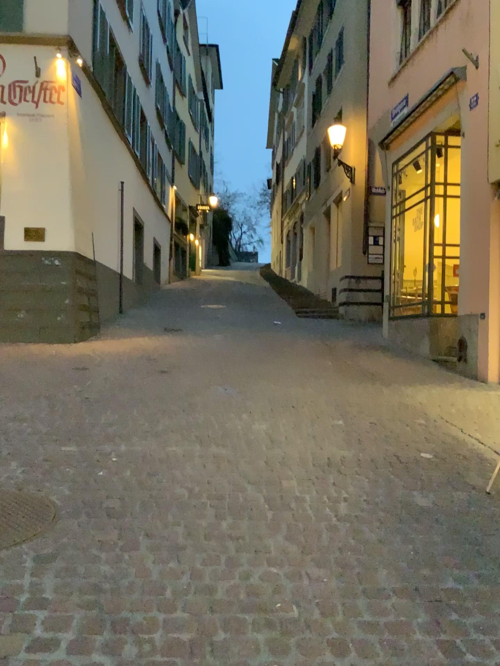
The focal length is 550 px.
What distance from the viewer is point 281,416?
473 cm

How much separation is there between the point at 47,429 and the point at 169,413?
1.01 meters

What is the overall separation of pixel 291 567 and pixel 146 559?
2.02ft

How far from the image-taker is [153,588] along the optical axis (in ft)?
6.97

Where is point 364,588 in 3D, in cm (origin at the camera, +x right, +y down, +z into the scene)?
(47, 106, 223)

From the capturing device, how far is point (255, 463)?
356 centimetres

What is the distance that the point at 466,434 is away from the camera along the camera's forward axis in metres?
4.36

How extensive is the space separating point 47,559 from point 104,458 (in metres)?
1.23

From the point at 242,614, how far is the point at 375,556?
75 centimetres

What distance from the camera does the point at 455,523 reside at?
2.86m

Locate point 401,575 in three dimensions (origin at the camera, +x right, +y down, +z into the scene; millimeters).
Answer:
(643, 1055, 2340)

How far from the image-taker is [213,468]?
11.2 ft

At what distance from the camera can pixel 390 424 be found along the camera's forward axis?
4570 millimetres

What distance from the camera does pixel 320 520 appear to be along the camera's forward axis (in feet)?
9.16

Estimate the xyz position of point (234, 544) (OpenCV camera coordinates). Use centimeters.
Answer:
(-7, 99, 251)

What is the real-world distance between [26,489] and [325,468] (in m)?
1.77

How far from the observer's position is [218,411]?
190 inches
